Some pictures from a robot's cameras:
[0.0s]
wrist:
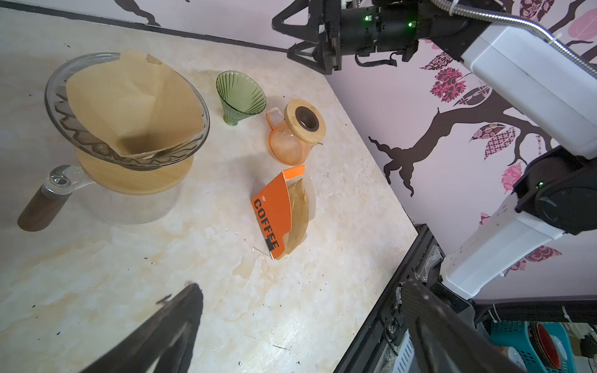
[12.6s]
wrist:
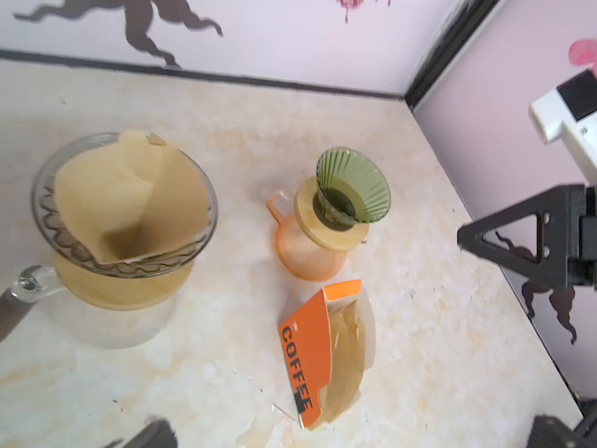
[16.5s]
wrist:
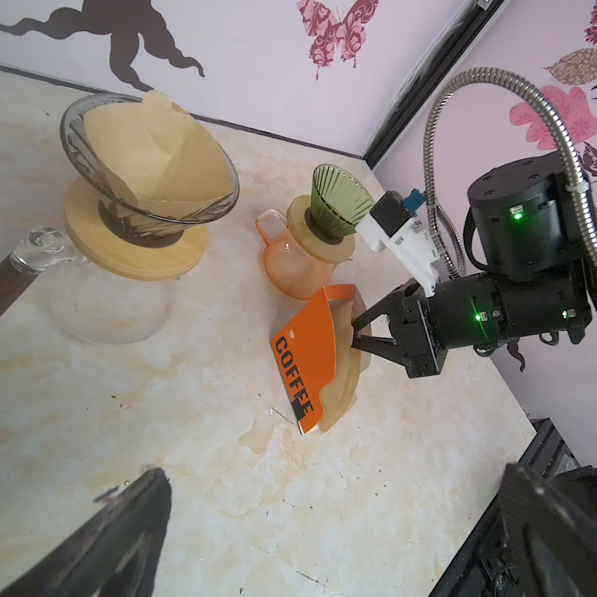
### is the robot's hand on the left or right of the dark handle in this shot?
right

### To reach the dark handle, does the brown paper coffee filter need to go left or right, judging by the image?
left

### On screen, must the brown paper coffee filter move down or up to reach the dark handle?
down

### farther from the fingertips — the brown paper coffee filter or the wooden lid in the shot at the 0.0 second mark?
the wooden lid

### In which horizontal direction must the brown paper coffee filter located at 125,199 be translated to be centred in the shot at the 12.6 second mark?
right

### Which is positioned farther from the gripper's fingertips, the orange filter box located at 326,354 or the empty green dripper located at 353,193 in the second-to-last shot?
the empty green dripper

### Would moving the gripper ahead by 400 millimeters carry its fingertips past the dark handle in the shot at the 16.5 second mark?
yes

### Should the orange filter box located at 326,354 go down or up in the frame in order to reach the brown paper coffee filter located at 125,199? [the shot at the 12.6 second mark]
up

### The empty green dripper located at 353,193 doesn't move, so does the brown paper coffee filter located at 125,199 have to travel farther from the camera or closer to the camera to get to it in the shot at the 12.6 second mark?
farther

